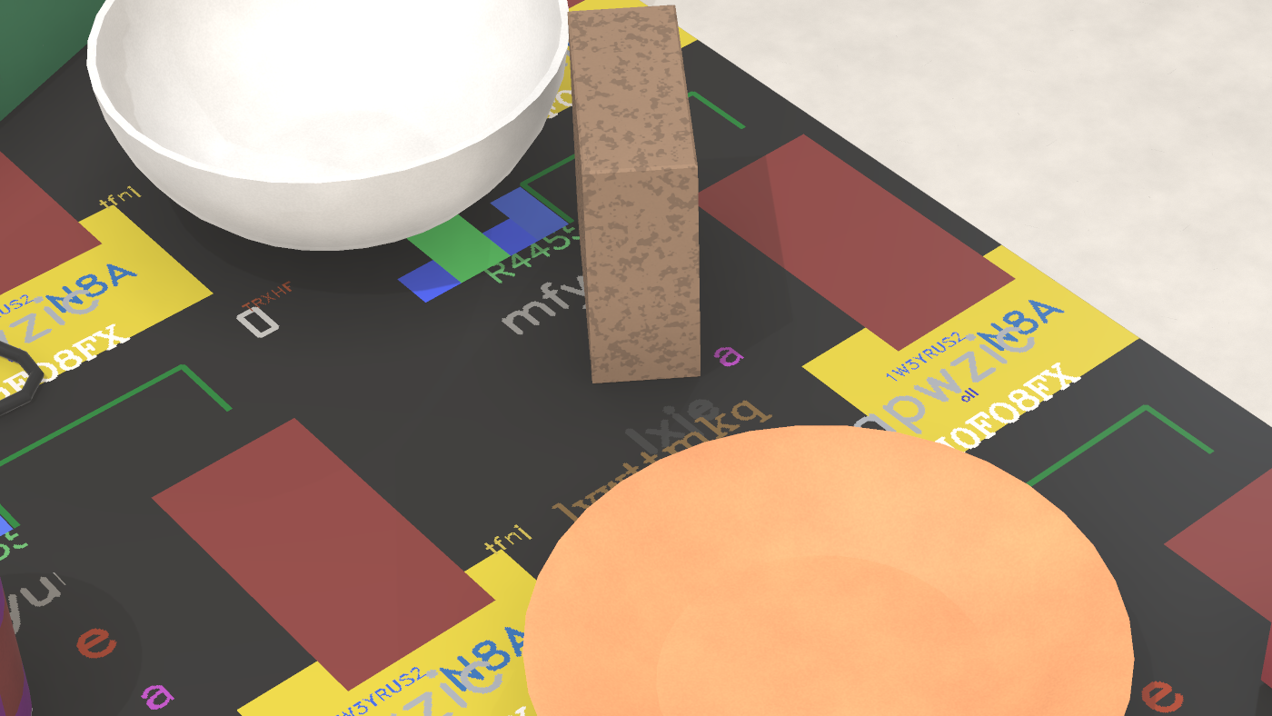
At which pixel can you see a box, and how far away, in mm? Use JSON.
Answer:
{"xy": [635, 193], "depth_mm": 864}

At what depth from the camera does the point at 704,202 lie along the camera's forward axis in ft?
3.227

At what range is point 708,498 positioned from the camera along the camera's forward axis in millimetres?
856

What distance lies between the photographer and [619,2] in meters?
1.072

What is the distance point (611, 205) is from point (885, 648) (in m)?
0.159

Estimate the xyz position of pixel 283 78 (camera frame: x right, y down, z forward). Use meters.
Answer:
(-0.127, -0.101, 1.024)

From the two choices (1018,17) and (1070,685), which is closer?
(1070,685)

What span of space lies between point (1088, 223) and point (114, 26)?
5.035 feet

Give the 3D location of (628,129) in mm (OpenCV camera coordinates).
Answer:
(-2, -70, 872)

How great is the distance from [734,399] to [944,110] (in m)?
1.647

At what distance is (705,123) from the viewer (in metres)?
1.016

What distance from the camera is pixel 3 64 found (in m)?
1.017

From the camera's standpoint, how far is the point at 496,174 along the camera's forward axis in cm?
93.5

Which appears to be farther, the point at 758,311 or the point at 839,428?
the point at 758,311

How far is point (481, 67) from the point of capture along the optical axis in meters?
1.012

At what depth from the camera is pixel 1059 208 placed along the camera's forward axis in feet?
7.934

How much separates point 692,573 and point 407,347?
0.471 feet

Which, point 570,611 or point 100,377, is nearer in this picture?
point 570,611
